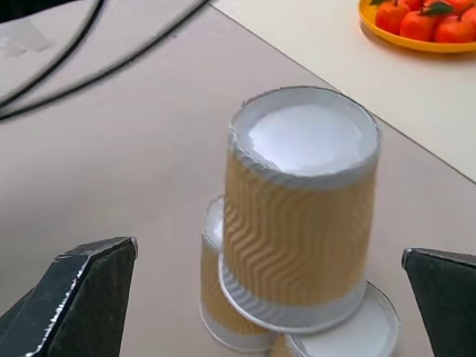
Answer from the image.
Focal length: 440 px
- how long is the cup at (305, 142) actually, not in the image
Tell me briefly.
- Estimated 10.4 centimetres.
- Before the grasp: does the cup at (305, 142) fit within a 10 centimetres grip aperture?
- Yes
